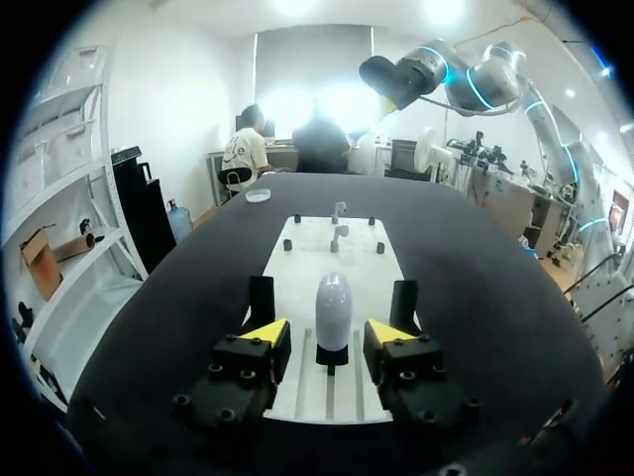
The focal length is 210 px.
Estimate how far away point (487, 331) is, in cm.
15.2
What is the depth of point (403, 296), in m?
0.157
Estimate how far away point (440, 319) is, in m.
0.175
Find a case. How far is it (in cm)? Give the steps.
Position in the image: (334, 309)
Opposite edges: (315, 323), (351, 323)
Span in pixels = 351 - 315 = 36 px
True span ≈ 2.2 cm
Distance from the camera = focal length * true span / span in pixels = 210 * 2.2 / 36 = 12.8 cm
